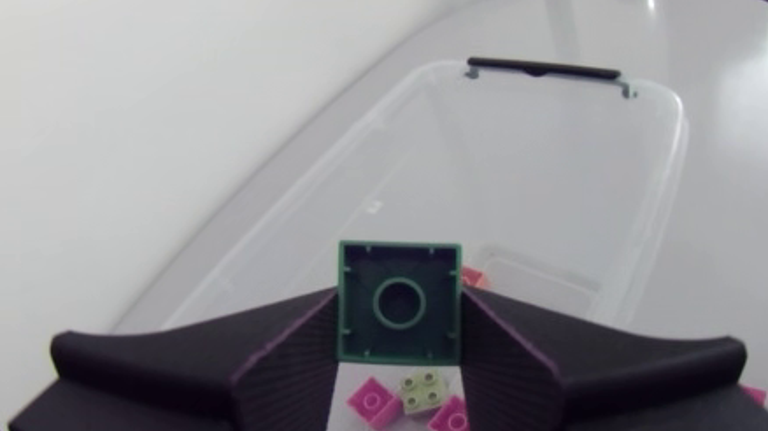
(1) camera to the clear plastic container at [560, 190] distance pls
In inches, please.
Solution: I'd estimate 11 inches.
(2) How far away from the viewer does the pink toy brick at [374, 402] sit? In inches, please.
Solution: 11 inches, roughly.
